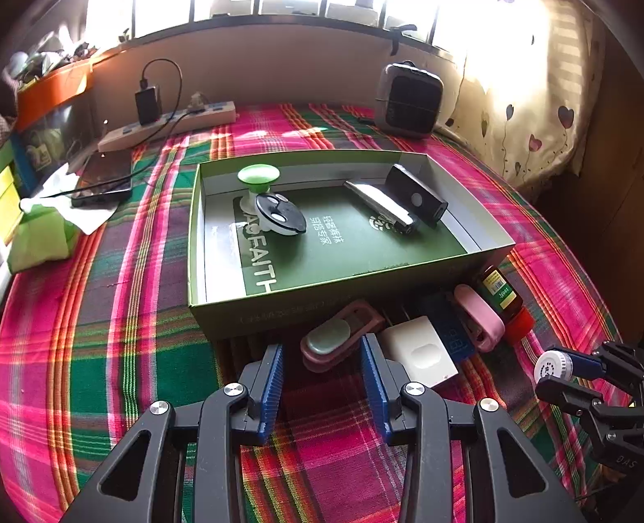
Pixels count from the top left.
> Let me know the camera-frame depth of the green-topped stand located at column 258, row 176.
185 millimeters
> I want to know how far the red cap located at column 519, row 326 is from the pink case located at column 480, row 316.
37 millimeters
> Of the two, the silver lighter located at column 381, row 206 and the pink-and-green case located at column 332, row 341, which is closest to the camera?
the pink-and-green case
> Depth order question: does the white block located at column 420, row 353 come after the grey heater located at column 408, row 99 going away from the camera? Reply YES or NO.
NO
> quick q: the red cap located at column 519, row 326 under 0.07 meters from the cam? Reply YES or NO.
NO
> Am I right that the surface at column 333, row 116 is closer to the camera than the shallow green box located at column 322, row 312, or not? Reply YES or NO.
NO
